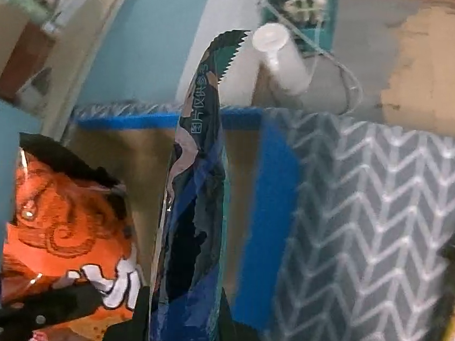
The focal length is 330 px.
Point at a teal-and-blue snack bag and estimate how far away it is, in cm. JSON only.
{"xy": [193, 255], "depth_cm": 7.9}
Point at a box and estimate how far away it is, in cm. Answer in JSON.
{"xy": [139, 147], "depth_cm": 38.7}
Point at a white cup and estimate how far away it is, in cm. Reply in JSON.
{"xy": [281, 56], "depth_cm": 87.3}
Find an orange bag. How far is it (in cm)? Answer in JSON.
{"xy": [69, 239], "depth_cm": 15.4}
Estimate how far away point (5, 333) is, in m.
0.118
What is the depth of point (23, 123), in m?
0.505
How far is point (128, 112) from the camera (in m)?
0.465
